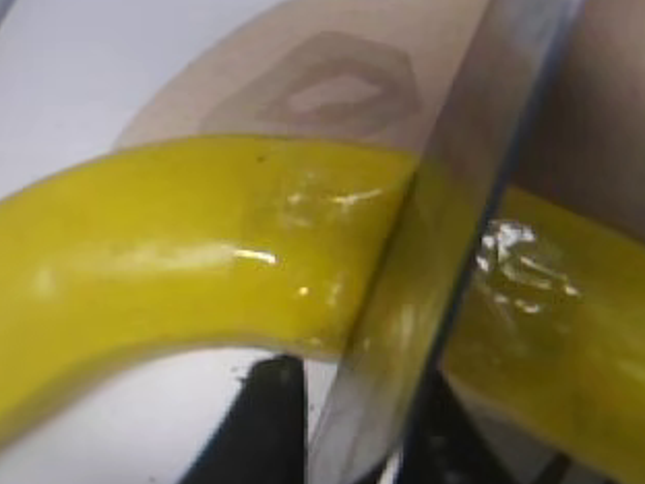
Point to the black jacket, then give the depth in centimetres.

I can't tell, because I don't see any black jacket.

Not the pixel distance, the real one: how far is the spot at column 269, row 280 from the banana at pixel column 114, row 267 (centimetres)? A rough figure will do.

2 cm.

